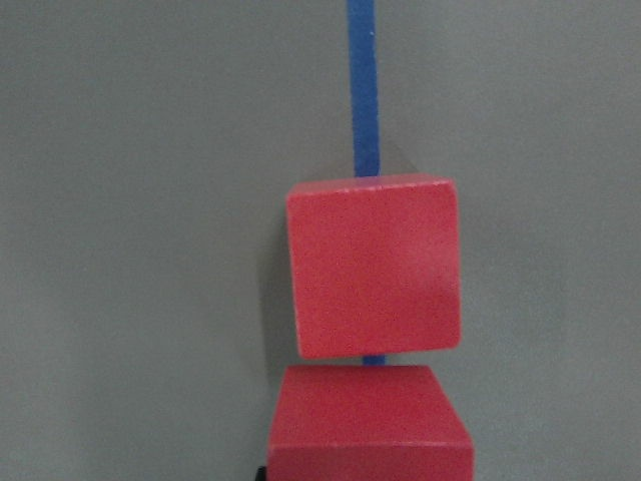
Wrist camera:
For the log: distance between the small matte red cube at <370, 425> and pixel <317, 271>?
1.7 inches.
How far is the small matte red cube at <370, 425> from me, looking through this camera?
4.8 inches.
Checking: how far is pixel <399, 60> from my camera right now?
6.7 inches.
